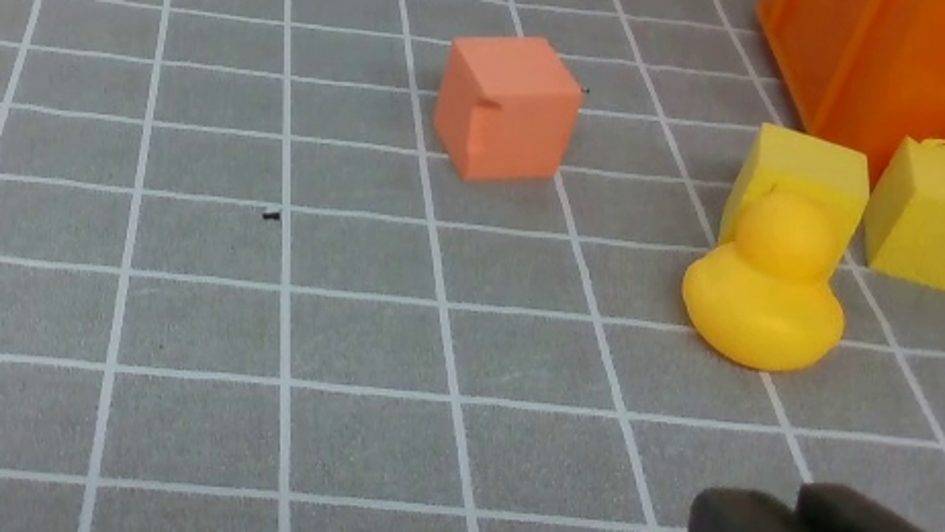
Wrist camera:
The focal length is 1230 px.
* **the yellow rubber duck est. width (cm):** 5
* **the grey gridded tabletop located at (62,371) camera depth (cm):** 35
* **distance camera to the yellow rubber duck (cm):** 38
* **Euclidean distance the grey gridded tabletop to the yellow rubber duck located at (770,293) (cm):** 21
